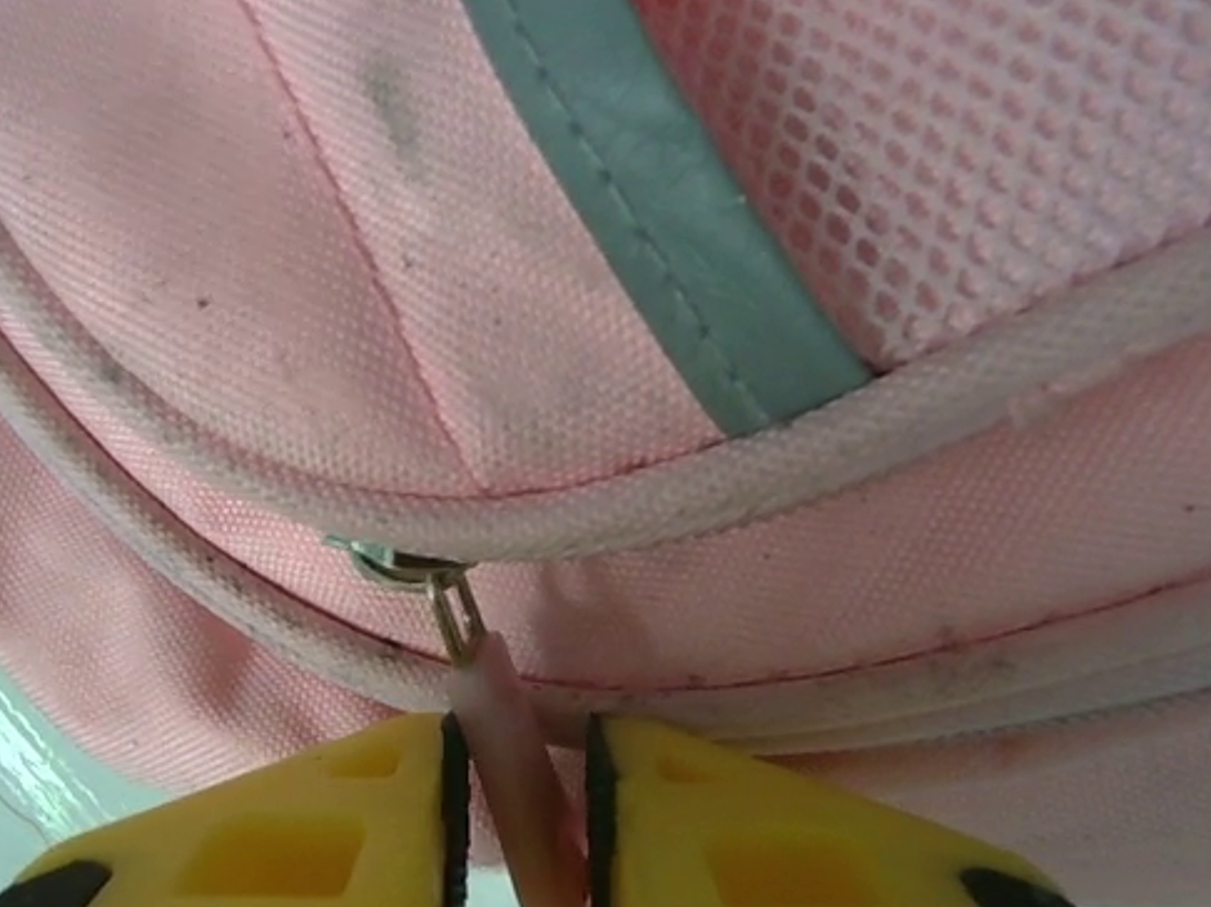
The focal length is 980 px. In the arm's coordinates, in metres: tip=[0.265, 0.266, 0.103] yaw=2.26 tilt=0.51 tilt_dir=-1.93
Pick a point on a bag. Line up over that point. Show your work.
Bag: pixel (225, 193)
Going straight down, the gripper lands at: (530, 761)
Offset right in the picture ≈ -0.018 m
Offset up in the picture ≈ 0.051 m
Picture right, in the arm's axes = (cos(yaw), sin(yaw)) = (cos(2.26), sin(2.26)) = (-0.636, 0.772)
Picture up, in the arm's axes = (-sin(yaw), cos(yaw)) = (-0.772, -0.636)
Move = offset right × picture right + offset up × picture up = -0.018 × (-0.636, 0.772) + 0.051 × (-0.772, -0.636) = (-0.028, -0.046) m
Goal = tip + move = (0.265, 0.266) + (-0.028, -0.046) = (0.237, 0.220) m
Distance to move = √((-0.028)² + (-0.046)²) = 0.054 m
Lined up to begin with (within 0.02 m)? 0.054 ≥ 0.02, so no
